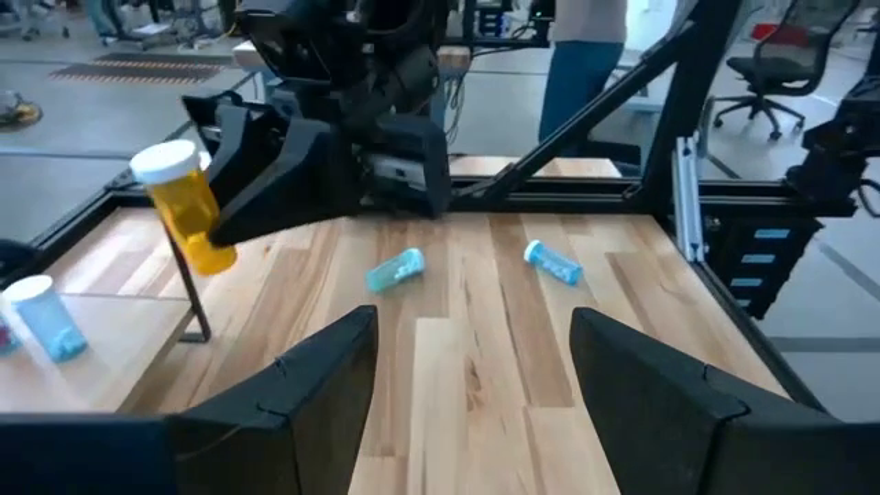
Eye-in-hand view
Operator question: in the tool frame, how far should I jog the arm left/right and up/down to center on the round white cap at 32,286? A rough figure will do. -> left 29 centimeters; down 7 centimeters
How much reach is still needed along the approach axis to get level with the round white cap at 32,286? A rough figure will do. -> ~18 centimeters
